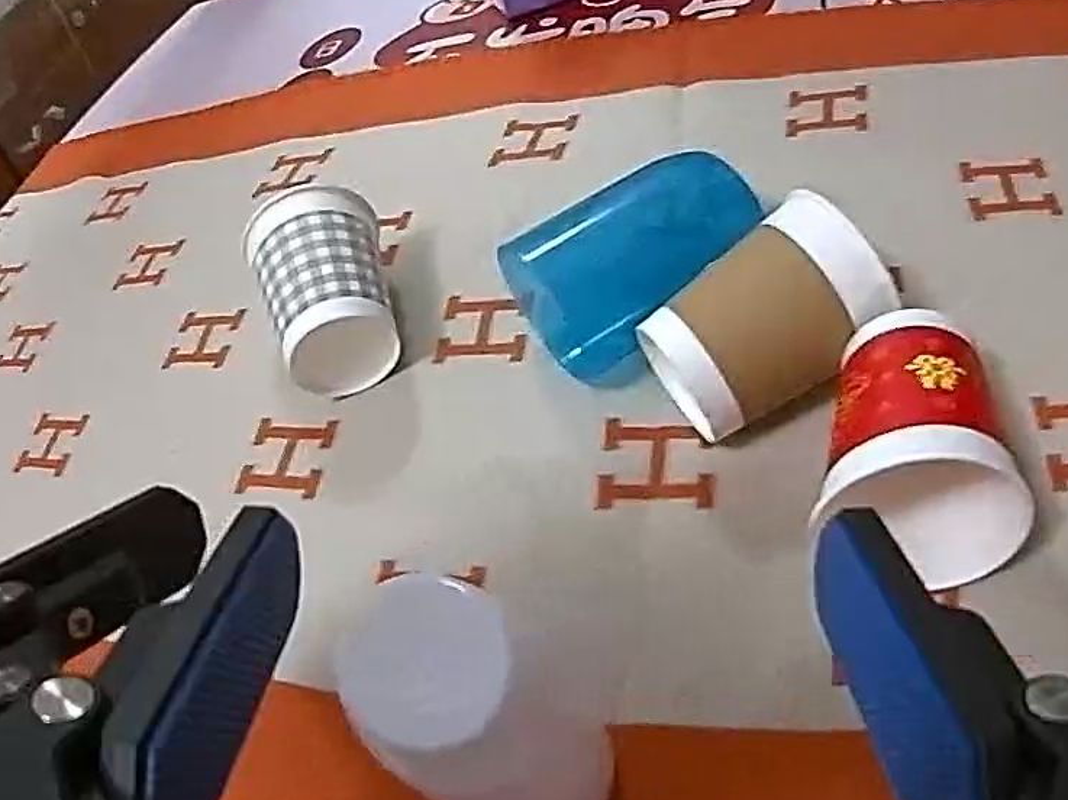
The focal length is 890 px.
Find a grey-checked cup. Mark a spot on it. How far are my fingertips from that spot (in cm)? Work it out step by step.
Where the fingertips would meet: at (564, 528), depth ~ 12.9 cm
Grey-checked cup: at (322, 289), depth ~ 38.2 cm
Forward = object depth - fingertip depth = 38.2 - 12.9 = 25.3 cm
Right of the fingertips ~ -10.4 cm
Down from the fingertips ~ -3.4 cm
Distance = sqrt(forward**2 + right**2 + down**2) = sqrt(25.3**2 + (-10.4)**2 + (-3.4)**2) = 27.6 cm
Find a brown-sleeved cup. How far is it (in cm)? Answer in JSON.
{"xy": [773, 313], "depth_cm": 30.7}
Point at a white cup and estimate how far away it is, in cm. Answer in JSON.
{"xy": [474, 713], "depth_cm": 19.3}
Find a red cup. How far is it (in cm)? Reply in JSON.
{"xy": [918, 438], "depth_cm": 23.9}
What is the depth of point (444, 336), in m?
0.42
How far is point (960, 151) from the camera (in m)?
0.42
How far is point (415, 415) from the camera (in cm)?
38.9
